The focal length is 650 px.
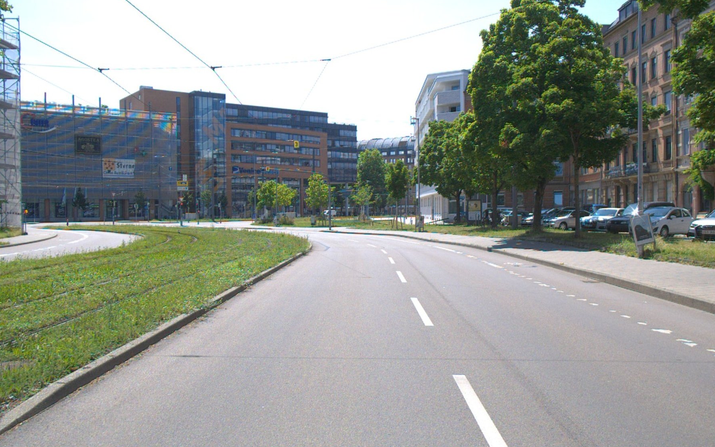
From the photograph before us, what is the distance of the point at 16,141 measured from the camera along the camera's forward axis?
4567 centimetres

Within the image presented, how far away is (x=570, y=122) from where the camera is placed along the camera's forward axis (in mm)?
27712

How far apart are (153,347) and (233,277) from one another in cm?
684

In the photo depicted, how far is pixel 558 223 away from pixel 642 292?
29961 mm

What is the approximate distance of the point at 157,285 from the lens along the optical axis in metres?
13.2

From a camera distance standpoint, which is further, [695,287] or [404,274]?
[404,274]

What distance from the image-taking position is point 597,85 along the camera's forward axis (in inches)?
1110

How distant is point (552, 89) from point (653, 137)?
33451 millimetres

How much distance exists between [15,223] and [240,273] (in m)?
36.0

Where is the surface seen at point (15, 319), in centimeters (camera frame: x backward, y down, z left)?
(-923, 128, 480)

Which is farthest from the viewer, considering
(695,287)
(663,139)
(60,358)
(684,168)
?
(663,139)

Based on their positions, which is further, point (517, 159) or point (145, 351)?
point (517, 159)

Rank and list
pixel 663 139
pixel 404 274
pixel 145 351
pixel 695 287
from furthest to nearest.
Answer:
pixel 663 139 > pixel 404 274 > pixel 695 287 > pixel 145 351

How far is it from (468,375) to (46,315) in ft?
21.7

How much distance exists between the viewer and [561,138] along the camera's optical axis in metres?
26.7

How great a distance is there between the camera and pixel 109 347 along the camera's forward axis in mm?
7066

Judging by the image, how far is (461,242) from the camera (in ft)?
121

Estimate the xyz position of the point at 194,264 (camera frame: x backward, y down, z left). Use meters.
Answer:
(-18.76, 1.12, 4.68)

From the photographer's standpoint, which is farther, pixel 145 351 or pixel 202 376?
pixel 145 351

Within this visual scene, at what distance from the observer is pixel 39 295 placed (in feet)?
38.0

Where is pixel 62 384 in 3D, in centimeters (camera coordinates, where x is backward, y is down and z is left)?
(-552, 129, 247)

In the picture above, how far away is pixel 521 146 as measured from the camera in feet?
94.5

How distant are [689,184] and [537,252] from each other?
29.4 meters
